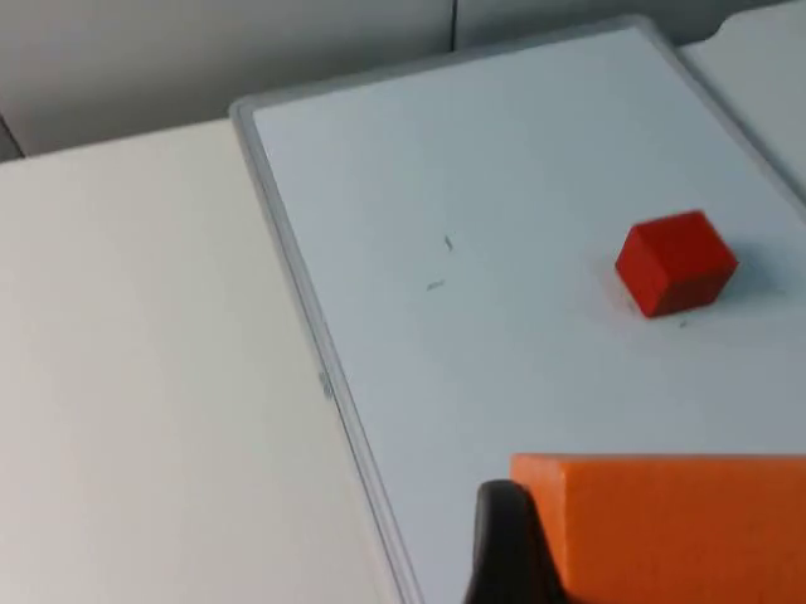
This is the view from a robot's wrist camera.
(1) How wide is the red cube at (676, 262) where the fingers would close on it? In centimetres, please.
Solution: 7.6 cm
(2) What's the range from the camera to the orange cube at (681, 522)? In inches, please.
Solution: 3.6 in
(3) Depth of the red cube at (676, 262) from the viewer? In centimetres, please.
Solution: 49.2 cm
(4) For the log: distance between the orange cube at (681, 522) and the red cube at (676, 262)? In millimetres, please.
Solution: 429 mm
